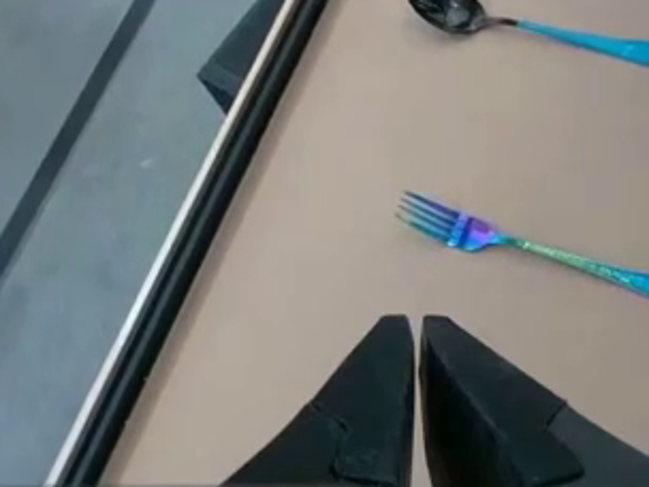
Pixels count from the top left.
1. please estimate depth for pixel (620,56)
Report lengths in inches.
roughly 19.5 inches
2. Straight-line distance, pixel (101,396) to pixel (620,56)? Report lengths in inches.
roughly 17.9 inches
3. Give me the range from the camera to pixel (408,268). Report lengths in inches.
roughly 19.2 inches
